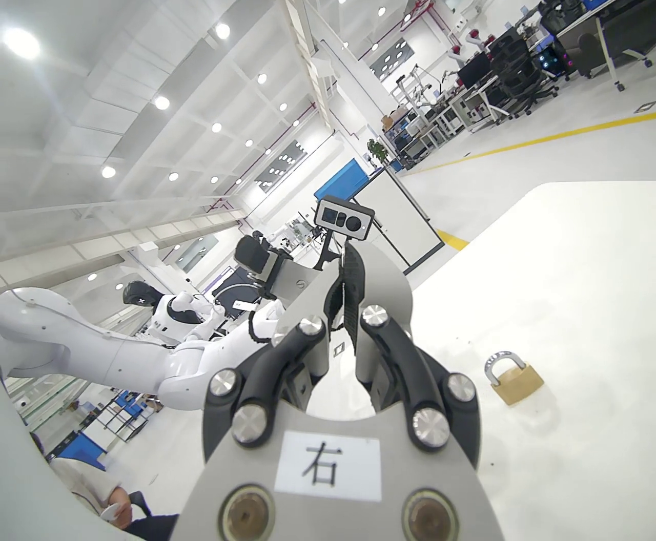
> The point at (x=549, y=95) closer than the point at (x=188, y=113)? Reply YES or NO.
YES
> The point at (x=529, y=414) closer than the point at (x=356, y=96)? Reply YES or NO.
YES
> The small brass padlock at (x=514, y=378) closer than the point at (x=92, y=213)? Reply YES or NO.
YES
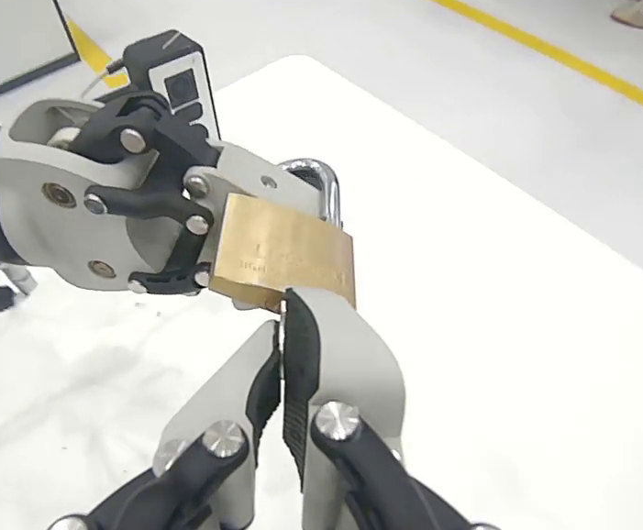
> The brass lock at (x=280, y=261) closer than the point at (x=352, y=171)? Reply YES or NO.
YES
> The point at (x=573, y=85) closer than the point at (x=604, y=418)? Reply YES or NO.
NO
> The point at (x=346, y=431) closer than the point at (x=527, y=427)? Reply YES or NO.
YES
